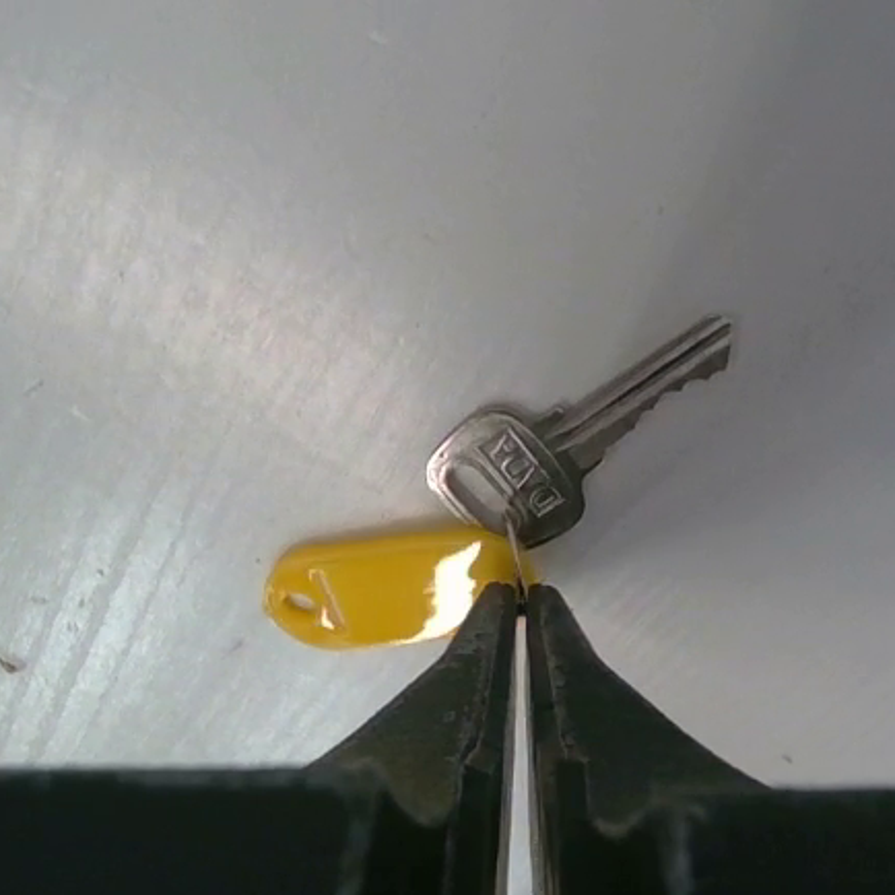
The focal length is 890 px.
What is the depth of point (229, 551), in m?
0.157
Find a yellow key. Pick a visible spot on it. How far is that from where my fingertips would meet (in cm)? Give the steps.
Where the fingertips would meet: at (518, 597), depth ≈ 14.9 cm
Yellow key: at (378, 588), depth ≈ 15.5 cm
Ahead = object depth − fingertip depth = 15.5 − 14.9 = 0.6 cm
Right of the fingertips ≈ -2.5 cm
Down from the fingertips ≈ -0.1 cm
Distance = √(ahead² + right² + down²) = √(0.6² + (-2.5)² + (-0.1)²) = 2.6 cm
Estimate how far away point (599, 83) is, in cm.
11.5
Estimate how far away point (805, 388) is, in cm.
13.7
